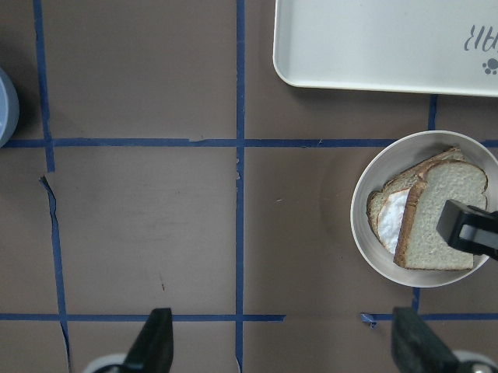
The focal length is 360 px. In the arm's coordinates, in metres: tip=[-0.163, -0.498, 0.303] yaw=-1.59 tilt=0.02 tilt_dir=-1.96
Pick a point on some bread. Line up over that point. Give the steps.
Bread: at (450, 179)
Where the gripper would land: (258, 203)
Offset right in the picture ≈ 0.225 m
Offset up in the picture ≈ 0.031 m
Picture right, in the arm's axes = (cos(yaw), sin(yaw)) = (cos(-1.59), sin(-1.59)) = (-0.019, -1.000)
Picture up, in the arm's axes = (-sin(yaw), cos(yaw)) = (1.000, -0.019)
Move = offset right × picture right + offset up × picture up = 0.225 × (-0.019, -1.000) + 0.031 × (1.000, -0.019) = (0.027, -0.226) m
Target = tip + move = (-0.163, -0.498) + (0.027, -0.226) = (-0.136, -0.724) m
Length of the move = √(0.027² + (-0.226)²) = 0.228 m
Already lined up (within 0.02 m)? 0.228 ≥ 0.02, so no
